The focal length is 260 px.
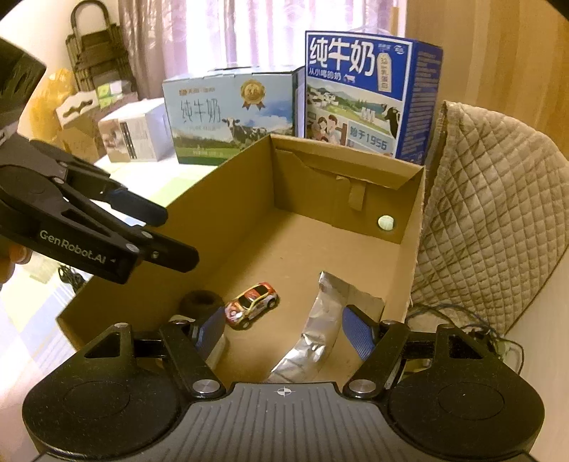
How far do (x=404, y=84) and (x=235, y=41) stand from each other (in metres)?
1.30

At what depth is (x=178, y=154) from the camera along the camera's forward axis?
1.787 feet

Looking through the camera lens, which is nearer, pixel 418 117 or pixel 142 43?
pixel 418 117

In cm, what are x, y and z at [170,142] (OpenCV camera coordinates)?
(-29.6, -27.1, 61.4)

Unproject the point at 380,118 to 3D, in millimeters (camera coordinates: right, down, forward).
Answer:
(142, -188, 341)

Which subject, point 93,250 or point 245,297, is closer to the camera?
point 93,250

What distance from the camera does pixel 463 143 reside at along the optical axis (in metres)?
0.36

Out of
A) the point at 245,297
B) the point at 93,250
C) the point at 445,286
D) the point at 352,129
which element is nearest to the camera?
the point at 93,250

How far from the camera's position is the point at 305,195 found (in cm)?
38.3

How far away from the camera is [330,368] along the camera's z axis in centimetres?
20.2

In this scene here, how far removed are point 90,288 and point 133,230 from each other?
3.63 inches

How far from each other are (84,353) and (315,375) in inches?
6.90

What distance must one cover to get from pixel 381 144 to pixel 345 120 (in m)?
0.08

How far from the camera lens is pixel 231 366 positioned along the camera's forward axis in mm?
249

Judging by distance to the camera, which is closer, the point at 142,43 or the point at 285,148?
the point at 285,148

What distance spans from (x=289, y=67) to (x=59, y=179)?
426mm

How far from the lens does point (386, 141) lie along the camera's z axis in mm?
354

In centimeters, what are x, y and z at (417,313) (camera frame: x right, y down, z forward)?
(35.3, 17.7, 62.5)

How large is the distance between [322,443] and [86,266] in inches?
4.31

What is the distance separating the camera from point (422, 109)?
0.31 metres

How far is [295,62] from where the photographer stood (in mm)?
1144

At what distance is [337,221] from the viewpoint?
38.4 centimetres

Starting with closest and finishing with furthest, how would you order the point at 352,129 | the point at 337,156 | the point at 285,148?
the point at 337,156
the point at 285,148
the point at 352,129
